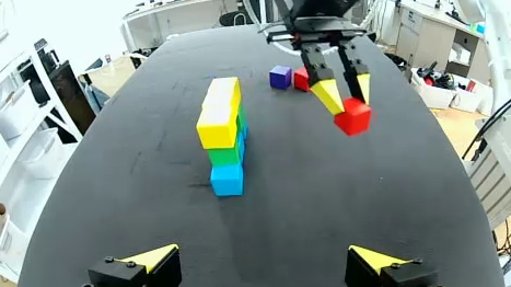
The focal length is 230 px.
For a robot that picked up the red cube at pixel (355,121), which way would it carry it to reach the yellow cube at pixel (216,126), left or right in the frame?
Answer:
left
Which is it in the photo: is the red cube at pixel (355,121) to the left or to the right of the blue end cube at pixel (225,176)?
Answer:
right
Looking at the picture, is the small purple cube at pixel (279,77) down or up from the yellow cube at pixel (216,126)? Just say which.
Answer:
up
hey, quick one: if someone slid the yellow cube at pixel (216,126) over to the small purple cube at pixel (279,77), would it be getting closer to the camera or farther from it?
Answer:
farther
